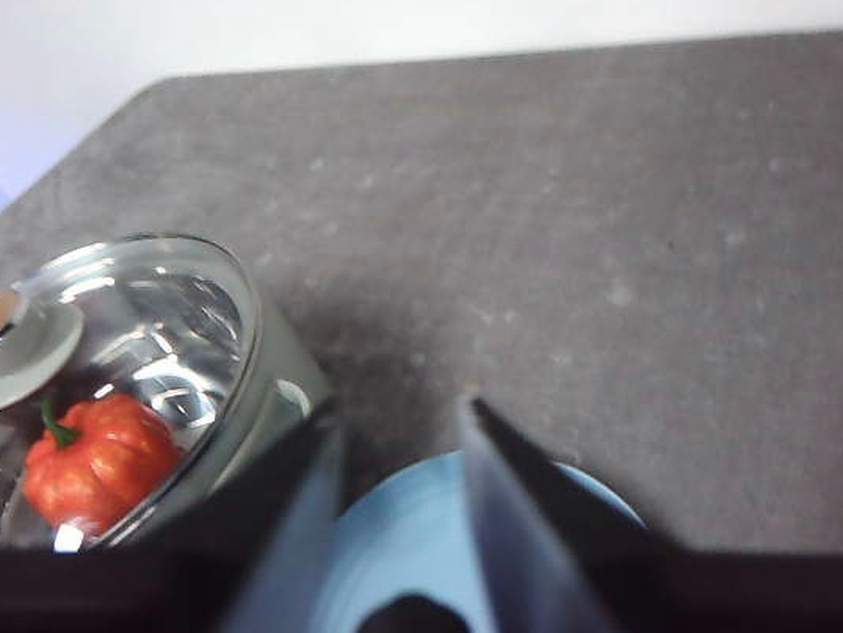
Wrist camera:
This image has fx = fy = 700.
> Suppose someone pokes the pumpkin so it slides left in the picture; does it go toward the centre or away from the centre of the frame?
away from the centre
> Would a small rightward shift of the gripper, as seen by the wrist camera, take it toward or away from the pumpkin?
away from
